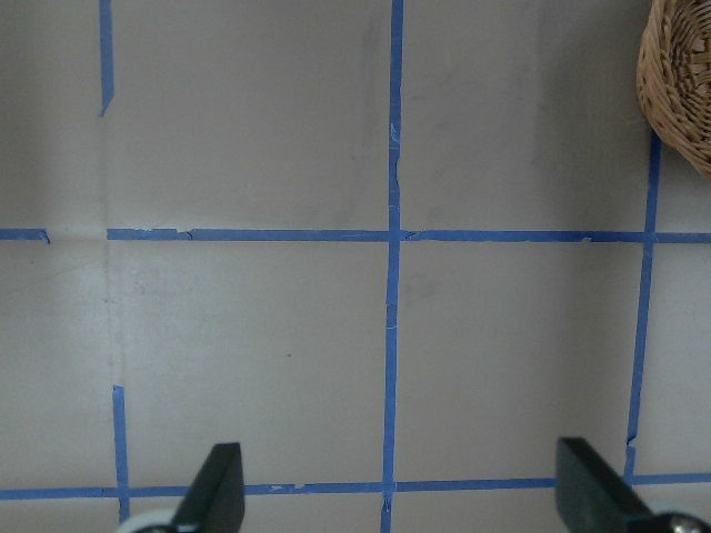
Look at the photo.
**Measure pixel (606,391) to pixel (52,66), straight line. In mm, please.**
570 mm

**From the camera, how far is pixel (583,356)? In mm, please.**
486 mm

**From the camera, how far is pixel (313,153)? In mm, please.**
447 mm

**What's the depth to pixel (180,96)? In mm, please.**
435 mm

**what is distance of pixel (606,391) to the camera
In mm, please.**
492 mm

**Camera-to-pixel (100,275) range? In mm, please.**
450 mm

